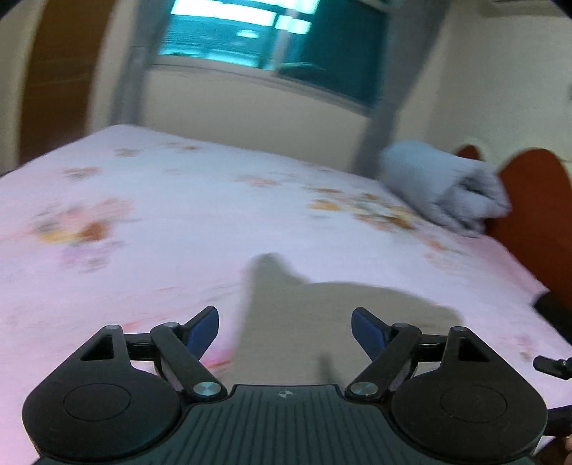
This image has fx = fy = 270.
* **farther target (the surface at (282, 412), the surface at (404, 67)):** the surface at (404, 67)
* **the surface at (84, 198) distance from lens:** 0.45 m
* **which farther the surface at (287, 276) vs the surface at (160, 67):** the surface at (160, 67)
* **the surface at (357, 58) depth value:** 1.52 m
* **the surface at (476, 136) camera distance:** 1.26 m
